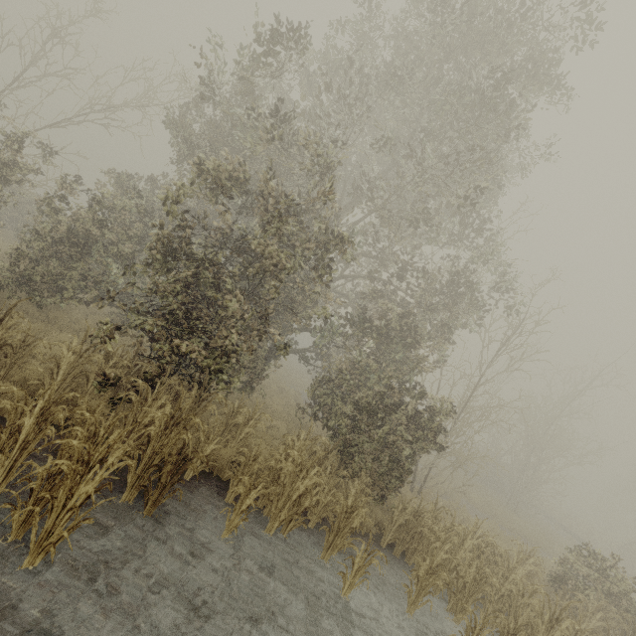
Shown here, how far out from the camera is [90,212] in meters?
9.88

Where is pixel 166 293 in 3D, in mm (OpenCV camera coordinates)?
(-3126, -502, 6559)

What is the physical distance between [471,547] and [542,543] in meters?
16.2

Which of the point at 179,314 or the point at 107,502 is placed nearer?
the point at 107,502

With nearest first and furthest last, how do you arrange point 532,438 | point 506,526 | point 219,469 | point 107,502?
point 107,502 → point 219,469 → point 506,526 → point 532,438

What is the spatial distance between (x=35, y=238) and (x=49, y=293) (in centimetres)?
173

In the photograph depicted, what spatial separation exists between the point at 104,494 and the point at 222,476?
2.75 m

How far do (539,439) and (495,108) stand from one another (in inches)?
1003

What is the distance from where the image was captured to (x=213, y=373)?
671cm

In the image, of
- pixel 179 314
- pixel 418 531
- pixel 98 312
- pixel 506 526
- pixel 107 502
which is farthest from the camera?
pixel 506 526

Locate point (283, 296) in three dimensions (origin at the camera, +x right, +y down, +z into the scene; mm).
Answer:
(-1183, -737, 10969)

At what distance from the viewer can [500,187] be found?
1095cm

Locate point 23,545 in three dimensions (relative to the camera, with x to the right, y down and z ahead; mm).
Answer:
(-3599, 2774, 3885)

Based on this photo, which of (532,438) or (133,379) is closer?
(133,379)

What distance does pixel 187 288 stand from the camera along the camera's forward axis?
6.77 metres

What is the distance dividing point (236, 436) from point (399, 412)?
478cm

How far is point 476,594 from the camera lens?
23.8 ft

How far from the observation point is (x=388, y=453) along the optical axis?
30.7ft

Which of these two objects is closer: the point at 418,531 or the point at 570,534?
the point at 418,531

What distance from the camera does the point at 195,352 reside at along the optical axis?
21.5 ft

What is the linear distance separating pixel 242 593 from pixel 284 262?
223 inches

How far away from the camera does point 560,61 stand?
999 cm
